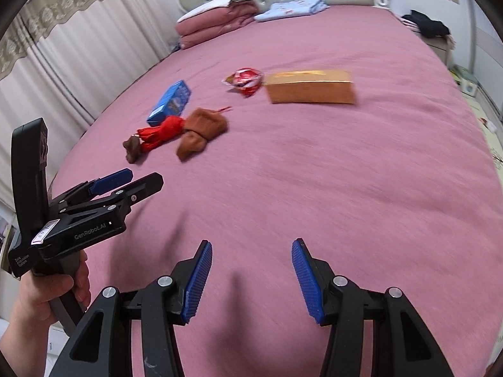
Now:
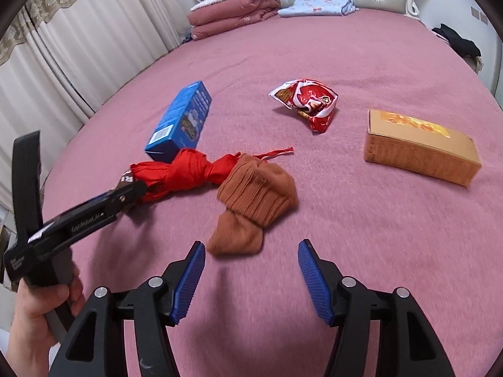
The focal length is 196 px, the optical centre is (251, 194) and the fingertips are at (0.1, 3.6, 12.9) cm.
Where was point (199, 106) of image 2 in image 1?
[181, 96]
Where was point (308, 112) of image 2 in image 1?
[241, 86]
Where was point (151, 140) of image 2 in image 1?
[150, 115]
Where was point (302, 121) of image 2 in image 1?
[240, 93]
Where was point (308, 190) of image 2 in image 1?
[234, 122]
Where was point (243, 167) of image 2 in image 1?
[196, 111]
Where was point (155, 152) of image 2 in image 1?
[153, 121]
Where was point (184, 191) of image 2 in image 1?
[170, 139]
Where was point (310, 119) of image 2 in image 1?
[242, 89]
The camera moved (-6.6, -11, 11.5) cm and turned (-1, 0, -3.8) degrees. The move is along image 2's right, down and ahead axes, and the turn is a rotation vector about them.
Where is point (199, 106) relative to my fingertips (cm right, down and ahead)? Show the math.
In image 1: (181, 96)
Lens distortion: too large to triangulate
Estimated depth ≈ 27.7 cm
Right of the camera ≈ -8.1 cm
Down from the camera ≈ -13.6 cm
From the fingertips = (right, down, depth) − fingertips = (-8.1, -13.6, 27.7) − (0.1, 3.6, 12.9) = (-8.2, -17.2, 14.8) cm
Between the fingers? no
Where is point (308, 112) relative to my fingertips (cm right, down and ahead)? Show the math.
In image 1: (241, 86)
Lens distortion: too large to triangulate
Estimated depth ≈ 19.4 cm
Right of the camera ≈ 6.2 cm
Down from the camera ≈ -8.9 cm
From the fingertips = (right, down, depth) − fingertips = (6.2, -8.9, 19.4) − (0.1, 3.6, 12.9) = (6.1, -12.5, 6.5) cm
Between the fingers? no
